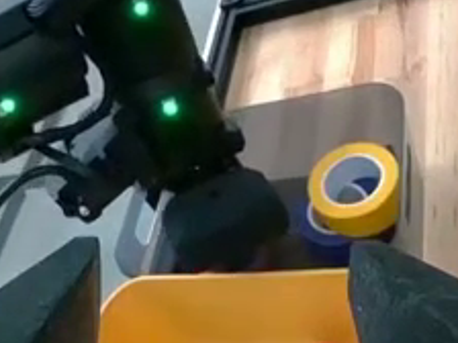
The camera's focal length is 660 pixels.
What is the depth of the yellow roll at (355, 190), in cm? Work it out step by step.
Real size ~ 5.9 cm
Endpoints: (309, 190), (399, 190)
Size in pixels = 399 - 309 = 90 px
Distance from the camera = focal length * real size / size in pixels = 660 * 5.9 / 90 = 43.3 cm
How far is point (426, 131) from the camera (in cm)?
49.9
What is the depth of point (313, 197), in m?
0.443
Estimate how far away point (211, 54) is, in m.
0.662
